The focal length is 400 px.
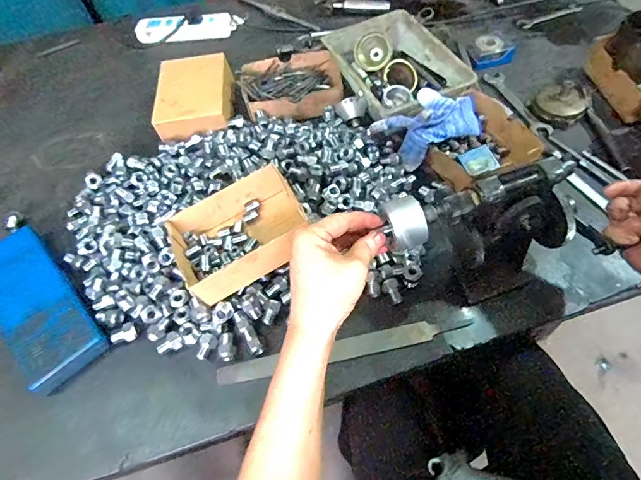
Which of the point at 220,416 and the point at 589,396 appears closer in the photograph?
the point at 220,416

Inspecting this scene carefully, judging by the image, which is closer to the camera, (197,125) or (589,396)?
(197,125)

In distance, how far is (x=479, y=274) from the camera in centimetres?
51.1

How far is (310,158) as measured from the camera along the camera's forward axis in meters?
0.585

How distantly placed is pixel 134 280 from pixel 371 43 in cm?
57.8

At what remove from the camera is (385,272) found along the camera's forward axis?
0.503 meters

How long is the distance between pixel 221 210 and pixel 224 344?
0.577ft

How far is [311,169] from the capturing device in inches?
22.74

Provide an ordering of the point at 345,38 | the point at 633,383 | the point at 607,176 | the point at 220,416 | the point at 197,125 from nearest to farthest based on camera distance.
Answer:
the point at 220,416 < the point at 607,176 < the point at 197,125 < the point at 345,38 < the point at 633,383

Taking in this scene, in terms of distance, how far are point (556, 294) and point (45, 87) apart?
1.052 meters

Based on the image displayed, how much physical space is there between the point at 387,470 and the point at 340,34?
72.6 cm

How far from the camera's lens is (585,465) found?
0.491m

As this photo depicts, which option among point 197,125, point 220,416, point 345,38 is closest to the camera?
point 220,416

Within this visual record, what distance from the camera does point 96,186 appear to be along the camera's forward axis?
632mm

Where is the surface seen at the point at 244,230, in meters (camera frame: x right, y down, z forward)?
(-0.099, -0.012, 0.527)

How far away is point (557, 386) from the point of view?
549 millimetres

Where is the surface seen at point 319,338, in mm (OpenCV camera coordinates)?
(0, 77, 316)

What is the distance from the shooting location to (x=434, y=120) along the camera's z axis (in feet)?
1.930

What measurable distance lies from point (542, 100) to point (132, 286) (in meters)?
0.682

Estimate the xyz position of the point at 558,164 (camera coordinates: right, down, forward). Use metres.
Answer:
(0.233, -0.074, 0.389)

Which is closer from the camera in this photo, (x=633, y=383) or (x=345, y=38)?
(x=345, y=38)

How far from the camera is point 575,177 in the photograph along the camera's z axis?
1.930ft

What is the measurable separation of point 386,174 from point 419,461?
40.1cm
